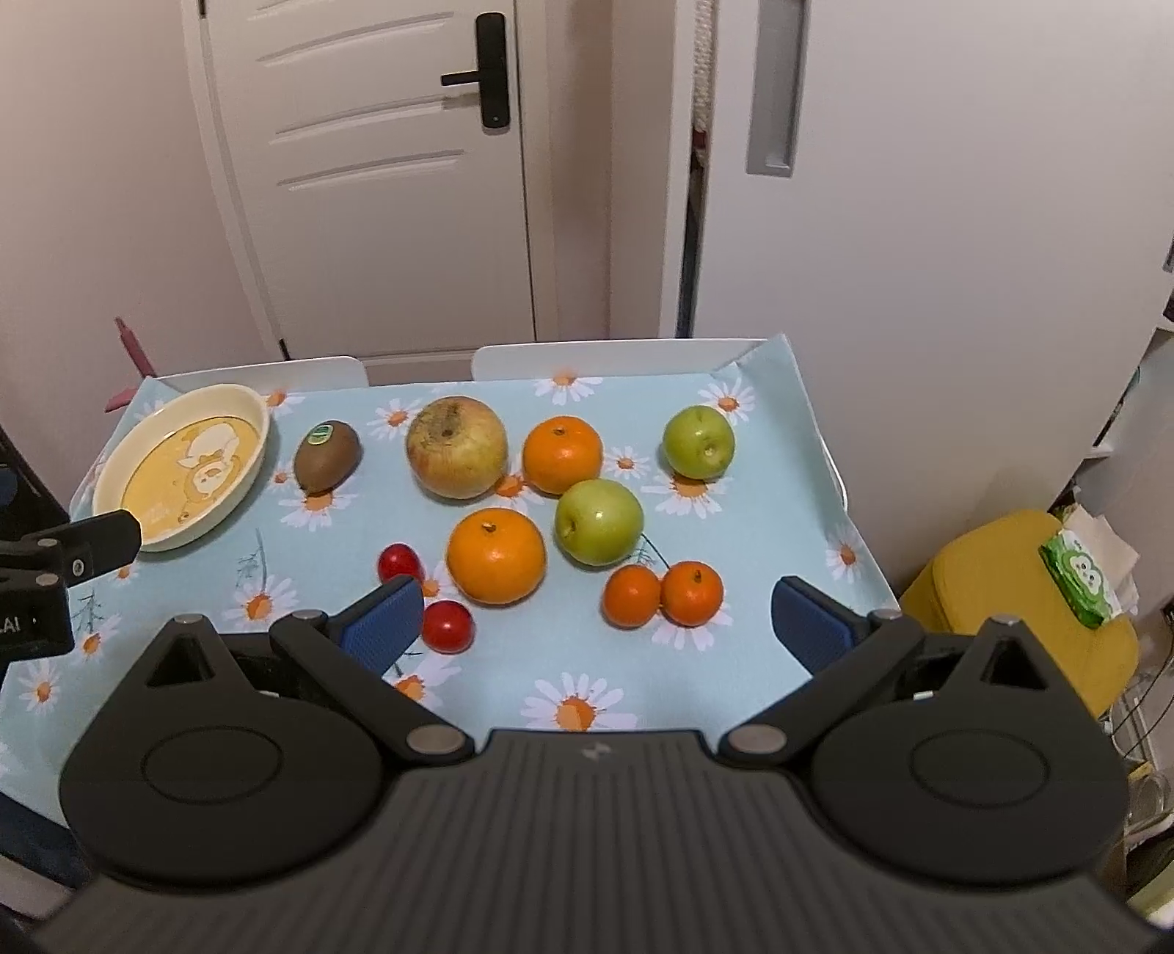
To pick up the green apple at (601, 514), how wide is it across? 54mm
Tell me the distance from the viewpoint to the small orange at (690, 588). 307mm
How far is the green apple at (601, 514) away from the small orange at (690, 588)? 69mm
